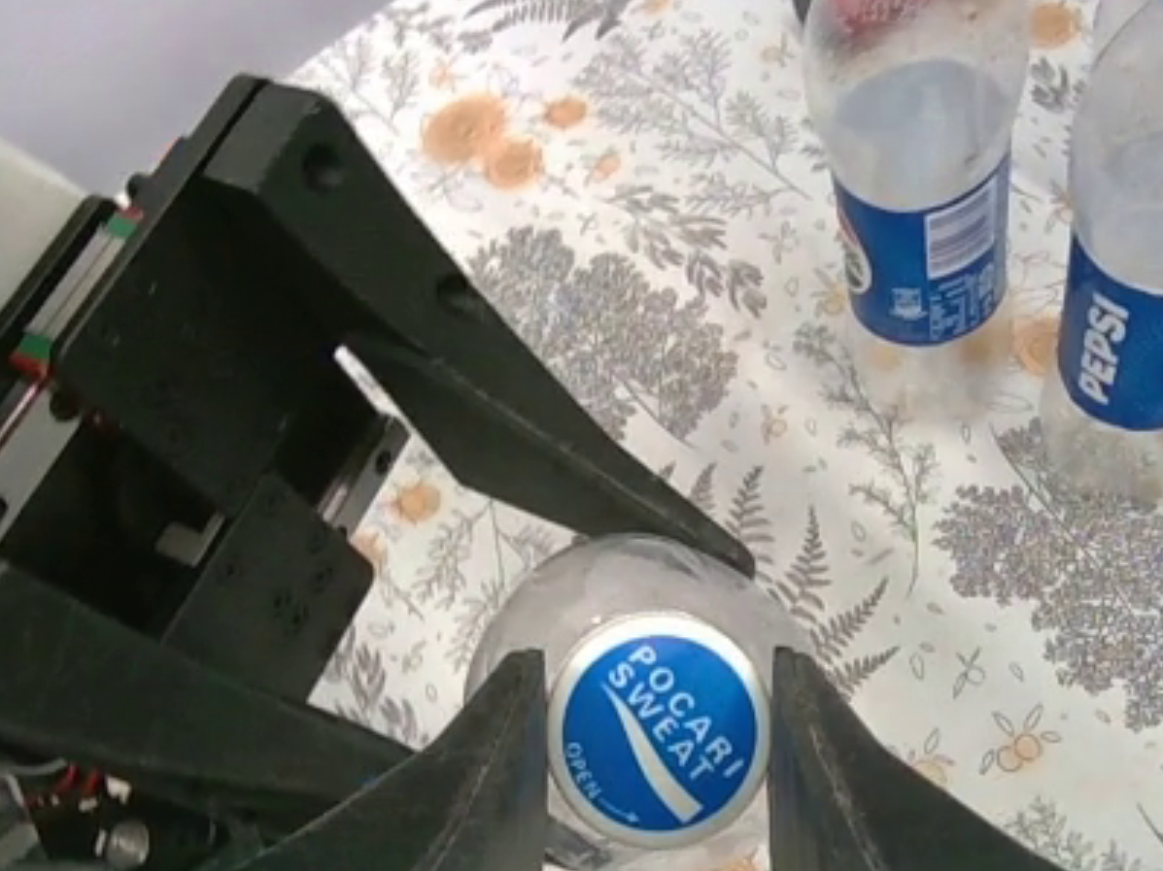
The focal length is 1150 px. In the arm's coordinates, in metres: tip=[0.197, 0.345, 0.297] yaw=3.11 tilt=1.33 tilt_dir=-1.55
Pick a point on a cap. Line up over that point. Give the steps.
Cap: at (657, 697)
Spot straight below the gripper: (663, 681)
Gap right in the picture ≈ 0.000 m
Gap up in the picture ≈ -0.004 m
Picture right, in the arm's axes = (cos(yaw), sin(yaw)) = (cos(3.11), sin(3.11)) = (-1.000, 0.032)
Picture up, in the arm's axes = (-sin(yaw), cos(yaw)) = (-0.032, -1.000)
Move = gap right × picture right + gap up × picture up = 0.000 × (-1.000, 0.032) + (-0.004) × (-0.032, -1.000) = (0.000, 0.004) m
Goal = tip + move = (0.197, 0.345) + (0.000, 0.004) = (0.197, 0.349) m
Length of the move = √(0.000² + 0.004²) = 0.004 m
Lined up to begin with (within 0.02 m)? 0.004 < 0.02, so yes
